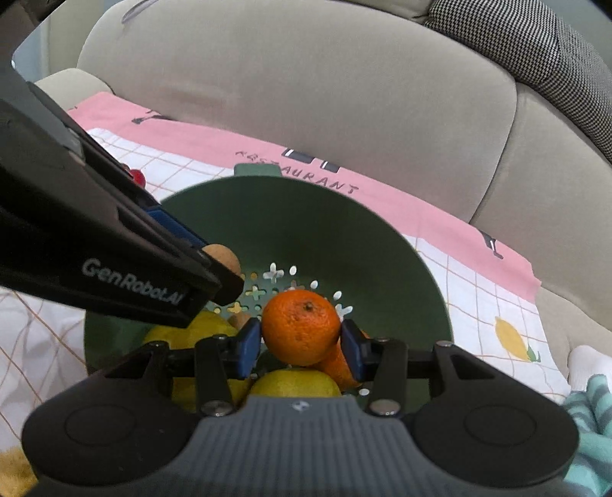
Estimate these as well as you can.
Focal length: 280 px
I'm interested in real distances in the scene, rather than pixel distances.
I'm wondering how far pixel (354, 166) is from pixel (158, 426). 41.9 centimetres
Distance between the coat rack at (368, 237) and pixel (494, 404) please Can't see any coat rack
Need to know if the orange at (300, 325) is further from the camera than pixel (265, 481). Return a boolean. True
Work out how far the green colander at (344, 237) is from the camera's viewpoint. 20.7 centimetres
Where along the depth axis is pixel (190, 151), counting from the camera? 34.9 centimetres
